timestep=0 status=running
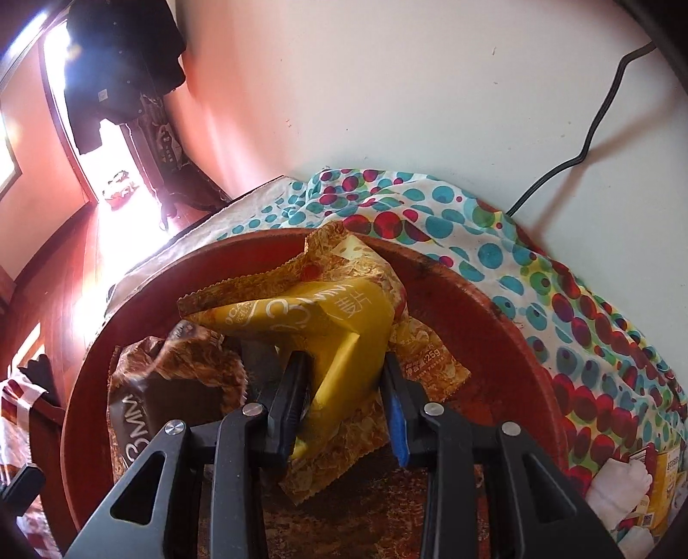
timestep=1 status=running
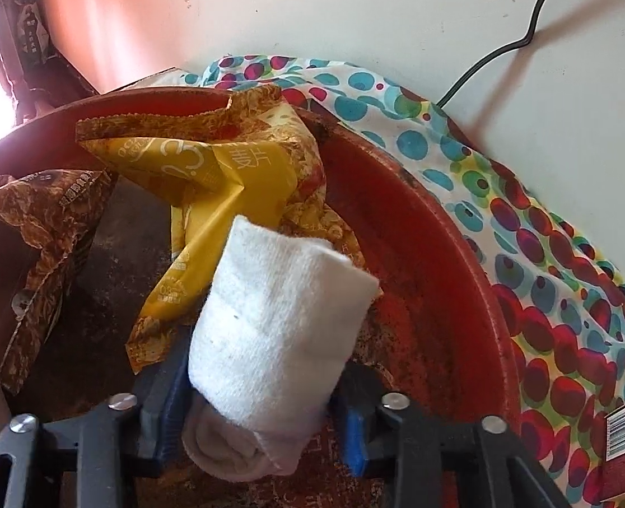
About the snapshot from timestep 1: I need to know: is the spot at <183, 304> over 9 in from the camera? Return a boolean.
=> false
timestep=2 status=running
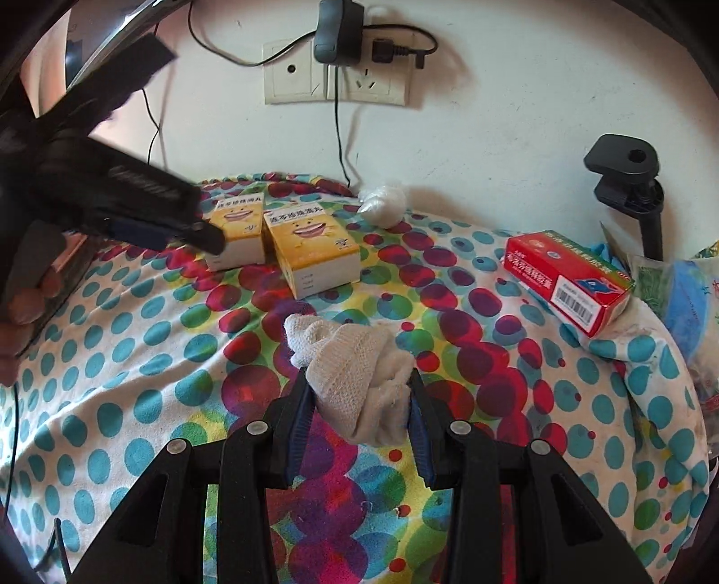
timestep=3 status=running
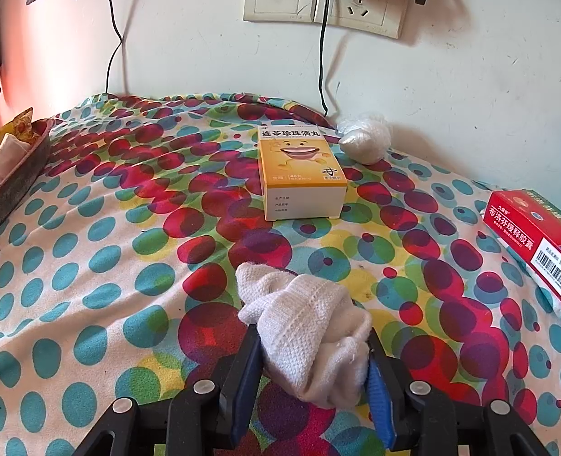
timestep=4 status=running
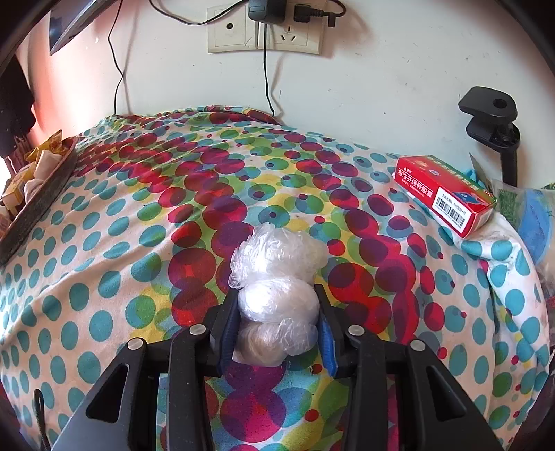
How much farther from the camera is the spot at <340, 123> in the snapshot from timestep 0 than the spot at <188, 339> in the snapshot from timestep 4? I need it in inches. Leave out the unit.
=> 11.4
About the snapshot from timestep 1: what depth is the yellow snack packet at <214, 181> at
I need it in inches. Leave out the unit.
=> 4.4
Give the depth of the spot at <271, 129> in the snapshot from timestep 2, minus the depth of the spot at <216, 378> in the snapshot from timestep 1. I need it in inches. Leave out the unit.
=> 10.4
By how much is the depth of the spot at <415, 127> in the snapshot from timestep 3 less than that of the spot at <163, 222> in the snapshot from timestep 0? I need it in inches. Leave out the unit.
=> 29.4
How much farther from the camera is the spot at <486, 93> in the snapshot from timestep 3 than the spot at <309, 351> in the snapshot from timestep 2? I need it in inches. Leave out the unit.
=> 4.5
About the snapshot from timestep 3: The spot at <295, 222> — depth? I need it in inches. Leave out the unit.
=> 7.4
